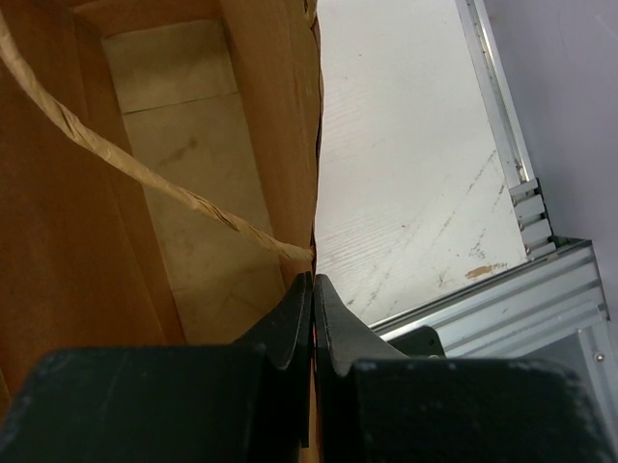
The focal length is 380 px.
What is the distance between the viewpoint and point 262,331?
0.089 meters

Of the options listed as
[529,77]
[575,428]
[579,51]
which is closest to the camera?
[575,428]

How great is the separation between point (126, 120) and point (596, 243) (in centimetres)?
49.9

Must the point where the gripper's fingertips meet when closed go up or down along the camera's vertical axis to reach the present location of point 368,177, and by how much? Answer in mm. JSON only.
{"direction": "up", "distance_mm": 80}

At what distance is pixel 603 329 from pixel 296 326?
19.24 inches

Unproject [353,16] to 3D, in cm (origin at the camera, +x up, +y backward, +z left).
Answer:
(21.6, -36.8, -3.6)

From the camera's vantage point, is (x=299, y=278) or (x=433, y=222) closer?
(x=299, y=278)

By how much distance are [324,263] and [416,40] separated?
24.4 centimetres

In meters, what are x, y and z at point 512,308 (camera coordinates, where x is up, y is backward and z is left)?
(-0.079, -0.423, -0.219)

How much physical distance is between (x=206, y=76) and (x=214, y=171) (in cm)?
8.9

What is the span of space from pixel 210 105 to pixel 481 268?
32.8 centimetres

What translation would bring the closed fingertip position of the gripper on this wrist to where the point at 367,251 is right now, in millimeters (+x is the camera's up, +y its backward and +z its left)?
(4, -247, -54)

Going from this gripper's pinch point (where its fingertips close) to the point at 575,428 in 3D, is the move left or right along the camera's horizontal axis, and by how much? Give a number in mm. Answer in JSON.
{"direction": "right", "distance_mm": 22}

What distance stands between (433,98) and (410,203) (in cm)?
10.8

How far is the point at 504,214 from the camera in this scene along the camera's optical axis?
410 millimetres

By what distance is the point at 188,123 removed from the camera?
357 mm

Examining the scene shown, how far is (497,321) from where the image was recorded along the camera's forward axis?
422 mm

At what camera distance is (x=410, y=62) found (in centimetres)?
38.0

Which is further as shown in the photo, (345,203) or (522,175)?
(522,175)

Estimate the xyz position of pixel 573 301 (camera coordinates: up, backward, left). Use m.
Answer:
(-0.073, -0.428, -0.292)

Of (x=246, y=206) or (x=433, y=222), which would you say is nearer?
(x=246, y=206)

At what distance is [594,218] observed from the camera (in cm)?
39.7

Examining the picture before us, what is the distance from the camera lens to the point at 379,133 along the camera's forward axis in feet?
1.261

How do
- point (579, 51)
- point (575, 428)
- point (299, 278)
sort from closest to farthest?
point (575, 428) → point (299, 278) → point (579, 51)

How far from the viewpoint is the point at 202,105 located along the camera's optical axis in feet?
1.174

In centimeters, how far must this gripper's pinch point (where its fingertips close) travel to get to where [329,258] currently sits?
24.4

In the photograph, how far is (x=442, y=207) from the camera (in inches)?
15.79
